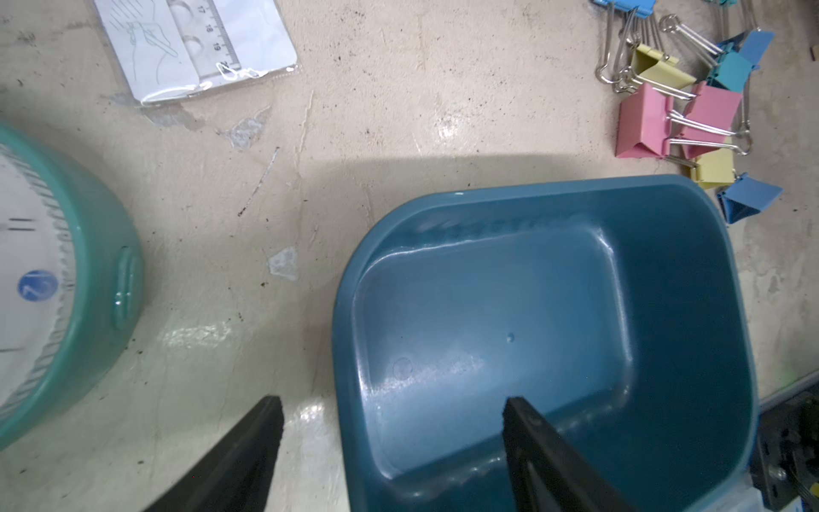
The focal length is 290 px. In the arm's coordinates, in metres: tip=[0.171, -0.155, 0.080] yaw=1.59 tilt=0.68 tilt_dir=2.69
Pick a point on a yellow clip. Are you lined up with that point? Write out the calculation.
Yellow clip: at (652, 66)
Going straight down, the gripper lands at: (361, 365)
Offset right in the picture ≈ 0.236 m
Offset up in the picture ≈ 0.208 m
Picture right, in the arm's axes = (cos(yaw), sin(yaw)) = (cos(1.59), sin(1.59)) = (-0.019, 1.000)
Picture up, in the arm's axes = (-sin(yaw), cos(yaw)) = (-1.000, -0.019)
Move = offset right × picture right + offset up × picture up = 0.236 × (-0.019, 1.000) + 0.208 × (-1.000, -0.019) = (-0.212, 0.232) m
Goal = tip + move = (0.171, -0.155) + (-0.212, 0.232) = (-0.041, 0.077) m
Distance to move = √((-0.212)² + 0.232²) = 0.314 m
Lined up (within 0.02 m)? 0.314 ≥ 0.02, so no
